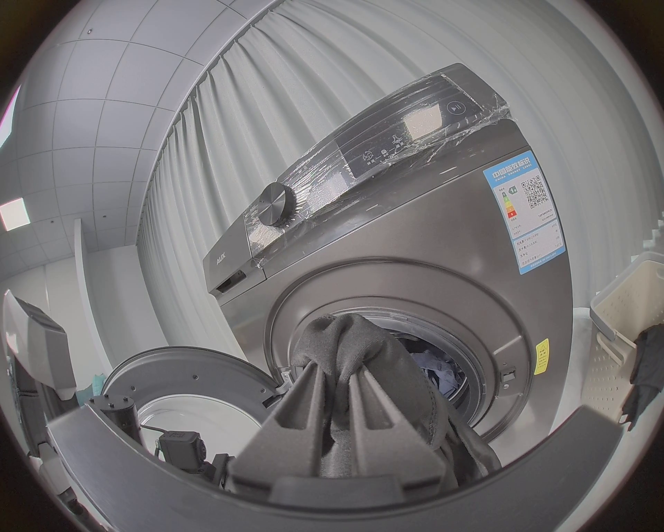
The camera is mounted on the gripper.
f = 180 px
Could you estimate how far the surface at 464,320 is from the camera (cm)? Around 17.3 cm.
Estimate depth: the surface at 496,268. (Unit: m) Roughly 0.142 m.
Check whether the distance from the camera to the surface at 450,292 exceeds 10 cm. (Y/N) Y
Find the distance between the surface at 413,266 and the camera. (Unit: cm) Looks like 18.4 cm.
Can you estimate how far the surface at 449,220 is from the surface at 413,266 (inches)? Somewhere around 2.4 in.
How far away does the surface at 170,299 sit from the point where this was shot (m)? The surface at 170,299 sits about 1.903 m away.
